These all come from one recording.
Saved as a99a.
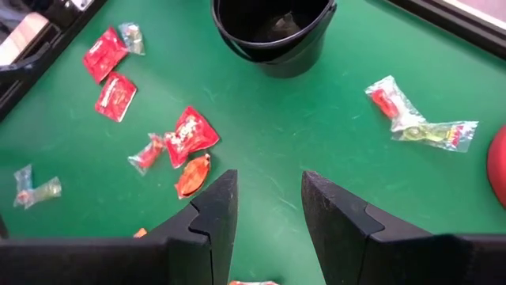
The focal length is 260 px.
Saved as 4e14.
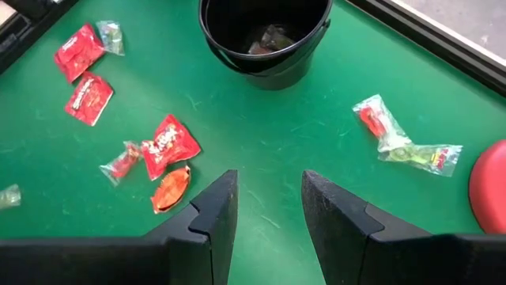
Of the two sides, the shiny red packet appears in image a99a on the left.
